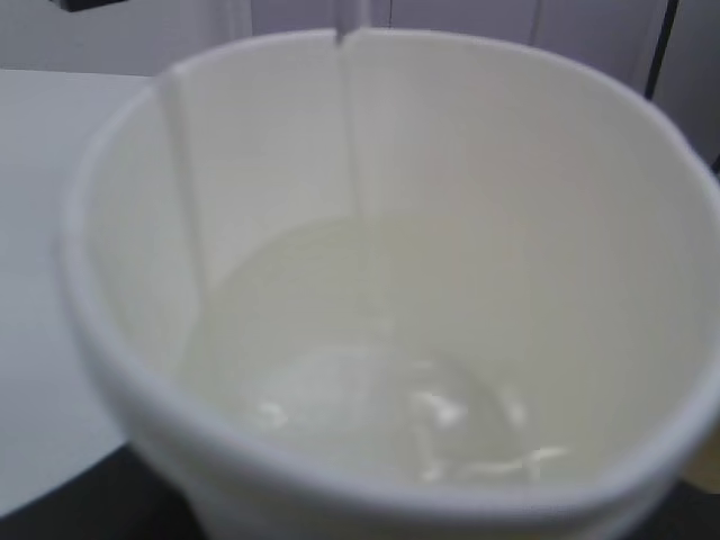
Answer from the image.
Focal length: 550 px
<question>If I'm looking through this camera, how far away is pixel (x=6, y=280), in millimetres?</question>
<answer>I'd estimate 306 millimetres.</answer>
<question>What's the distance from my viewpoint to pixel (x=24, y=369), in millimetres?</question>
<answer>Pixel (x=24, y=369) sits about 255 millimetres away.</answer>
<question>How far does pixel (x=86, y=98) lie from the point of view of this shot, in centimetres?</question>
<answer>Estimated at 52.9 centimetres.</answer>
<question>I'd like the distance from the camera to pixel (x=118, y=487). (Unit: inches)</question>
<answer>Looks like 2.9 inches.</answer>
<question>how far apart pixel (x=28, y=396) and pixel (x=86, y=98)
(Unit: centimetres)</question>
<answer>Looks like 37.3 centimetres.</answer>
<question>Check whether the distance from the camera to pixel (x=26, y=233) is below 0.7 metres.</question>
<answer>yes</answer>
